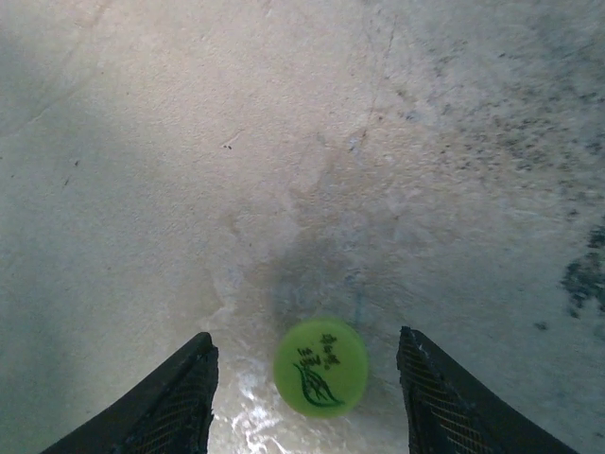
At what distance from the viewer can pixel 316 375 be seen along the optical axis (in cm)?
11.2

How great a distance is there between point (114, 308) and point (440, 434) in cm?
11.5

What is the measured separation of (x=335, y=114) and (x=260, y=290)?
0.07 metres

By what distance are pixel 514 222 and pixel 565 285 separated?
0.03m

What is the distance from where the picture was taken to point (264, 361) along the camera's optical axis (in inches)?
4.98

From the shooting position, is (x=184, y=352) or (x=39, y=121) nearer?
(x=184, y=352)

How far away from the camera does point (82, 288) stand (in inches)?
5.47

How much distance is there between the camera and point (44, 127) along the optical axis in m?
0.15

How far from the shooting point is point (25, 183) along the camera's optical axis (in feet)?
0.49

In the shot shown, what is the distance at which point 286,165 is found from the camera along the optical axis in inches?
5.40

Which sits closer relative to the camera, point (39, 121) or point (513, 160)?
point (513, 160)

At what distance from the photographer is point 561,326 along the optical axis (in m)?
0.12

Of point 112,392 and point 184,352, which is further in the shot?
point 112,392

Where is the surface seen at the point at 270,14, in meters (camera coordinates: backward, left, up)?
(-0.149, 0.013, 0.085)

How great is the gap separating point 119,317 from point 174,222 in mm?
40

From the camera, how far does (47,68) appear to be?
158mm

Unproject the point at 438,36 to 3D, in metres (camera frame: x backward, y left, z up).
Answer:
(-0.139, -0.051, 0.071)
